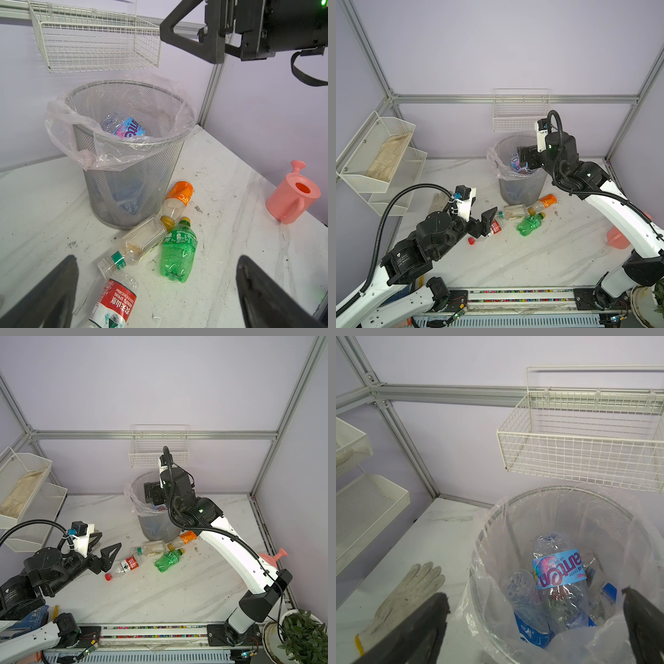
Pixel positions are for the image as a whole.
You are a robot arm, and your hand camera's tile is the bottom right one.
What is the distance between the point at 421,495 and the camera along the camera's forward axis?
0.827 m

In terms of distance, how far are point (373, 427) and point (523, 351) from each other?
0.518 meters

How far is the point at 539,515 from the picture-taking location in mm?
371

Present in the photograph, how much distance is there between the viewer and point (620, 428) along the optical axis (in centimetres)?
34.6

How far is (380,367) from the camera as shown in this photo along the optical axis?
1.829 feet

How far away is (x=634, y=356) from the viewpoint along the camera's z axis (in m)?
0.268

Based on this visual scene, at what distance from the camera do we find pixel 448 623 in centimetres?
50.4

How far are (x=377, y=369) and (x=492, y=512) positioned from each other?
0.539 meters

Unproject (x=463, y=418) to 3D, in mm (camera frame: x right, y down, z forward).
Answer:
(-96, -216, 539)

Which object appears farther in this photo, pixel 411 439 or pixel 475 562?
pixel 411 439

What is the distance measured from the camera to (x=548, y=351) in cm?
32.7

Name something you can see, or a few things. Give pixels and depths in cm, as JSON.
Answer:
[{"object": "bin", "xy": [557, 511], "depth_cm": 36.6}, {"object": "blue-labelled bottle", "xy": [559, 568], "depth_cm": 29.7}]

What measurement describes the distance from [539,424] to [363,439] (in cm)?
40.1

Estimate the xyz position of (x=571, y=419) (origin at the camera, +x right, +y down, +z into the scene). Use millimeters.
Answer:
(161, -169, 384)

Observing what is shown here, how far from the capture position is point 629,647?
0.168 m

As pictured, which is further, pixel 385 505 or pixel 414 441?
pixel 414 441

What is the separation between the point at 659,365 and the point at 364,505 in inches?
30.73

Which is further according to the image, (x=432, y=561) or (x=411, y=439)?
(x=411, y=439)
